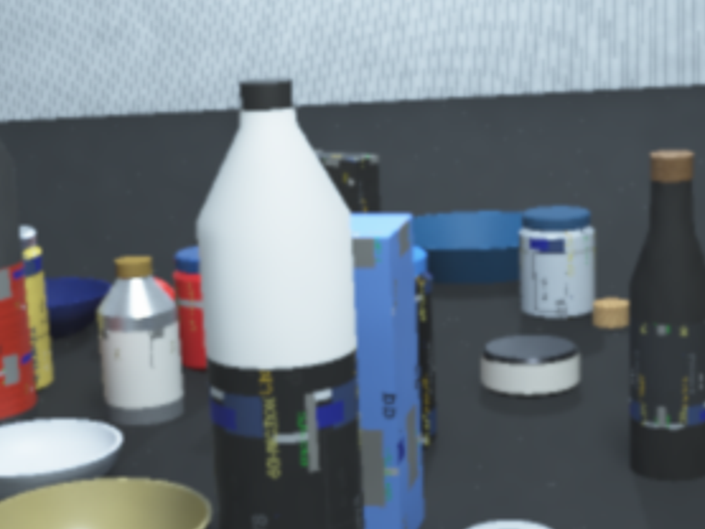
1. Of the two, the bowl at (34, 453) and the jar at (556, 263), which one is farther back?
the jar
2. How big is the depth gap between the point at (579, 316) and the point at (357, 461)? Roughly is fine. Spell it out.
two feet
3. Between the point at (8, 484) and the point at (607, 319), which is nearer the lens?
the point at (8, 484)
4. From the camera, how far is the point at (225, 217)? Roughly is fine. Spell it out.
three feet
